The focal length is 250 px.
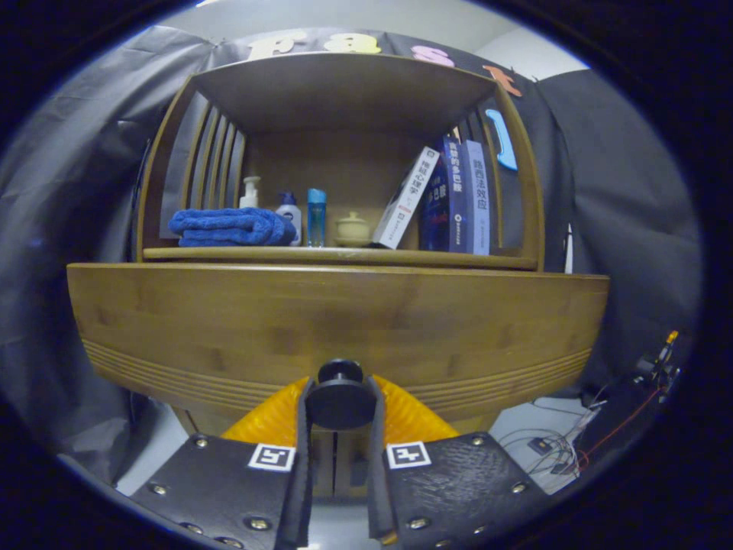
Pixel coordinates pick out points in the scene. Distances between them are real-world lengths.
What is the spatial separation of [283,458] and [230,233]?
318mm

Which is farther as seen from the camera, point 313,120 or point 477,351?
point 313,120

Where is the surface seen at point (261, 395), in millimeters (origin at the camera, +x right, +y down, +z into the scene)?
(-71, 96, 144)

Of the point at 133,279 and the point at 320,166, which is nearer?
the point at 133,279

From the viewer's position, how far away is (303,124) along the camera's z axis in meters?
0.524

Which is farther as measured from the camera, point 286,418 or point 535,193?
point 535,193

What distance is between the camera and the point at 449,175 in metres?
0.420

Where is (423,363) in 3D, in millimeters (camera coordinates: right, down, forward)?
(40, 68, 159)

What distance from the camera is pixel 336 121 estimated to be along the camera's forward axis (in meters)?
0.518

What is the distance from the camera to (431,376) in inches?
6.31

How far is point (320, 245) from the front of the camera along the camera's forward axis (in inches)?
20.95

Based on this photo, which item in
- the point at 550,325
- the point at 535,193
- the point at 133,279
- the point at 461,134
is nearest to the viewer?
the point at 133,279

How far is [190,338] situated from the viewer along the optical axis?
13.8cm

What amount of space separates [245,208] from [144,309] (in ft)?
0.739

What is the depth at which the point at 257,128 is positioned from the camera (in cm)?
51.1

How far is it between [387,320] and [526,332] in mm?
120

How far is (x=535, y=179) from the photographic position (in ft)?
0.898

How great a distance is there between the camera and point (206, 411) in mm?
139

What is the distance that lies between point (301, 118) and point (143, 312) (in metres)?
0.596

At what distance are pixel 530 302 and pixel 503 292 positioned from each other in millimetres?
32

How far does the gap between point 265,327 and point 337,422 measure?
7.9 cm

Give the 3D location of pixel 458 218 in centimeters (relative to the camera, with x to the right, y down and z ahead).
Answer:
(17.0, -11.8, 42.8)

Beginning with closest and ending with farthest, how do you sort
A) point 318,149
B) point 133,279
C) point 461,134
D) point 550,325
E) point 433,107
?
1. point 133,279
2. point 550,325
3. point 433,107
4. point 461,134
5. point 318,149
